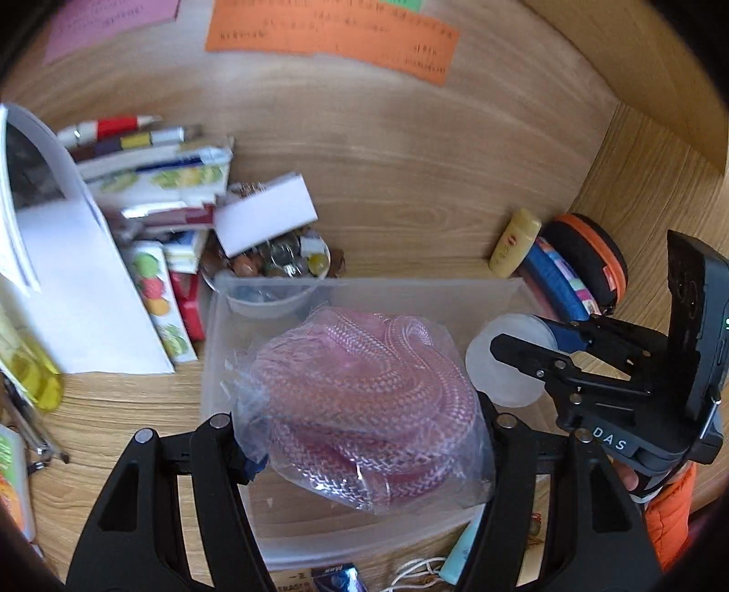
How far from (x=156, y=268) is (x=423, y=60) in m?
0.264

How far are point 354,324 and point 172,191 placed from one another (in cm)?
11.7

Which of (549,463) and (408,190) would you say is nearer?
(549,463)

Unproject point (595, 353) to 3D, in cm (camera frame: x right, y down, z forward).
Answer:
(16.6, 4.2, 14.7)

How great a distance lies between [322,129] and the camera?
8.31 inches

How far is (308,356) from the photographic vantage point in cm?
9.4

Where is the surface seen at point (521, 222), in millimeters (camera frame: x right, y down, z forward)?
(208, -95, 322)

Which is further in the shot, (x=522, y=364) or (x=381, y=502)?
(x=522, y=364)

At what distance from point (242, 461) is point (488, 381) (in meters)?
0.151

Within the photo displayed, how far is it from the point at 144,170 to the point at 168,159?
17 mm

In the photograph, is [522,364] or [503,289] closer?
[522,364]

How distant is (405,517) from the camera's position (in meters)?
0.145

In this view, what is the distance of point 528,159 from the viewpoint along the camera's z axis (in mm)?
288

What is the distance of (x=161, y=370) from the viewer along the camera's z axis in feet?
0.571

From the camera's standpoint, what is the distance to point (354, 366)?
92 mm

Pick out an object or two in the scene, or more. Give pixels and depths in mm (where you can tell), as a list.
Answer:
- clear plastic bin (274, 292)
- jar (500, 384): 157 mm

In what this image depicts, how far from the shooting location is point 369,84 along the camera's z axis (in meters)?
0.190

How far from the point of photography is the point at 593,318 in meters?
0.161
